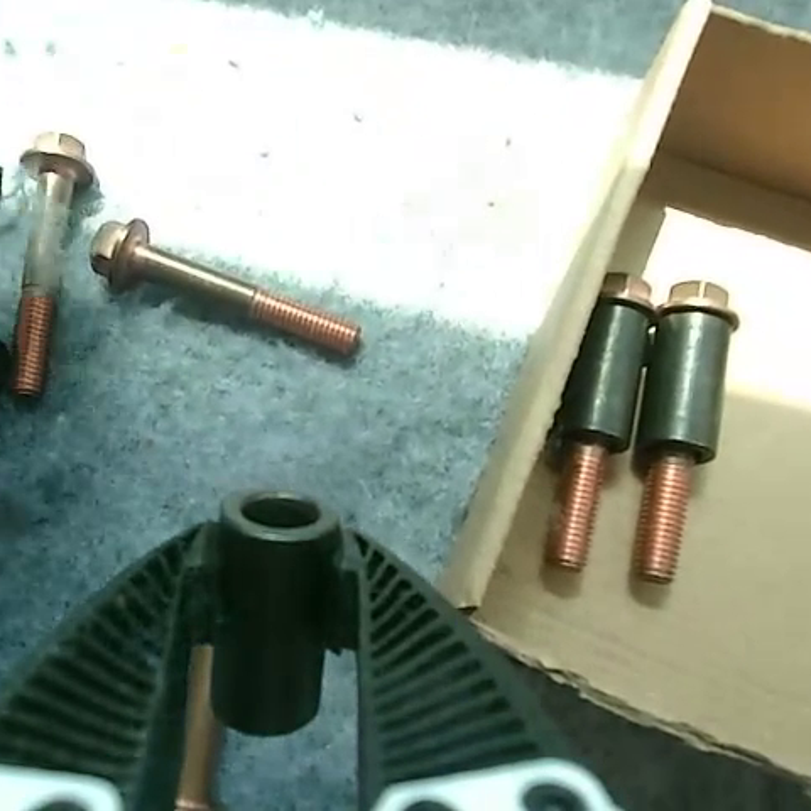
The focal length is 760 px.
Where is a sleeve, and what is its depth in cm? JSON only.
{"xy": [266, 634], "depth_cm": 11.3}
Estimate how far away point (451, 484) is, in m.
0.19
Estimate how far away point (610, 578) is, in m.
0.18
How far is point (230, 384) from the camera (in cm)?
20.4
